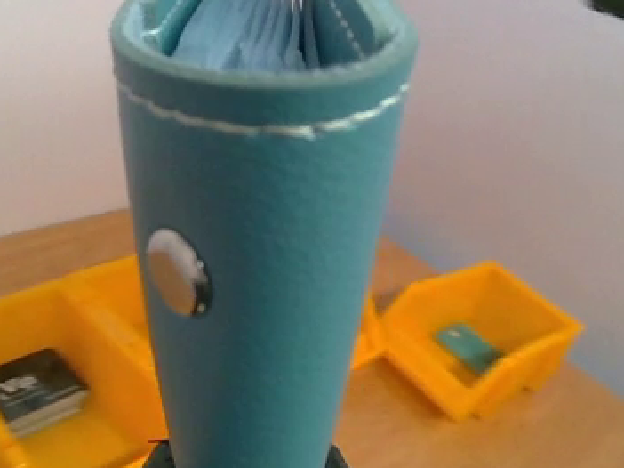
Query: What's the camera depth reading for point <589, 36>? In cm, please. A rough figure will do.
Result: About 76 centimetres
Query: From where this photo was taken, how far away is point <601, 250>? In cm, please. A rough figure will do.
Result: About 79 centimetres
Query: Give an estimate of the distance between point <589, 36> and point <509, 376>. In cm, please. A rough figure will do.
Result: About 37 centimetres
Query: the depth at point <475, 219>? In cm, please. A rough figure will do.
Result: About 88 centimetres
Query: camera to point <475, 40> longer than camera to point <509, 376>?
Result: Yep
